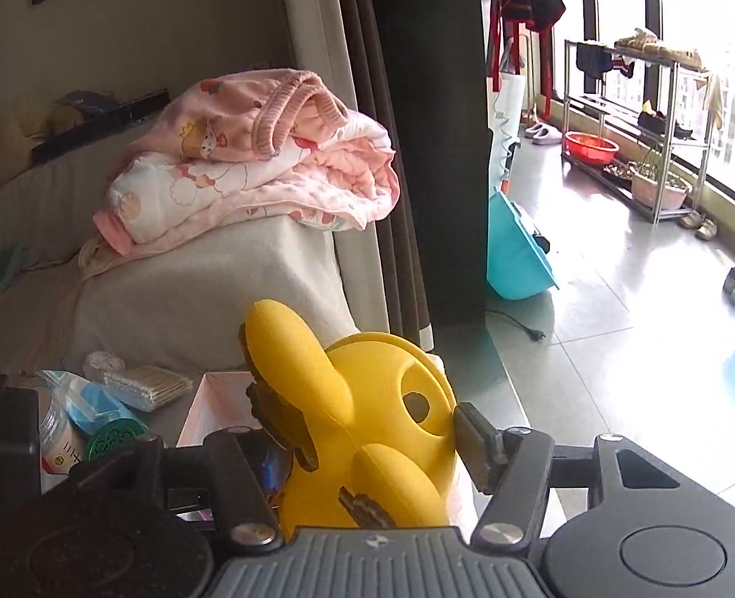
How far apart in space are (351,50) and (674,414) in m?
1.096

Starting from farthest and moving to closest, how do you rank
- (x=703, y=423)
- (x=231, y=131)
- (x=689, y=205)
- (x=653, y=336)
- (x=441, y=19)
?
(x=689, y=205)
(x=653, y=336)
(x=703, y=423)
(x=441, y=19)
(x=231, y=131)

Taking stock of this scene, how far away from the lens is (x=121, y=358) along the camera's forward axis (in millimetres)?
420

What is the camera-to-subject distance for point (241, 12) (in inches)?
35.02

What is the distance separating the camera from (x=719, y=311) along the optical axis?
42.78 inches

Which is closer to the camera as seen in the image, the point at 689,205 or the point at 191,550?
the point at 191,550

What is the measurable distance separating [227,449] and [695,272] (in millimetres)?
1771

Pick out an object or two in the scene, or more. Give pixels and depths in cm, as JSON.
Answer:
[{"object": "yellow foam toy", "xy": [367, 416], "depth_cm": 10.0}]

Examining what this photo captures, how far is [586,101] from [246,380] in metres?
2.439

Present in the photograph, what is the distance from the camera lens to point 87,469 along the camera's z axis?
0.217 ft

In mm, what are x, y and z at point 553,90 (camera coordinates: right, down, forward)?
(1474, -1676, 2848)

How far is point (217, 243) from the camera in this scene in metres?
0.385

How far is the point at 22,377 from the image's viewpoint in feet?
1.802

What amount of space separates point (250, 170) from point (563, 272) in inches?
50.15

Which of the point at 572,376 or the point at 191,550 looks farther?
the point at 572,376

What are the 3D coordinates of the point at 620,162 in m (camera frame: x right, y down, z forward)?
(1.424, -0.783, 1.989)

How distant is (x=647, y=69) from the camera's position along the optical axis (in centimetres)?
168.0

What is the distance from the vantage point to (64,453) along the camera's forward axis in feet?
0.933
